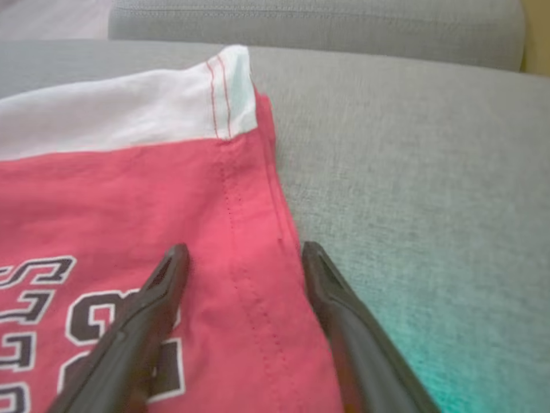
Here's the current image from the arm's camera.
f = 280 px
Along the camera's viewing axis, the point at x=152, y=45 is 22.4 centimetres out.
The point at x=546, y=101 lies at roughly 16.5 centimetres from the camera.
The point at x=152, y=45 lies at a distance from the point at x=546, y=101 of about 26.0 centimetres.
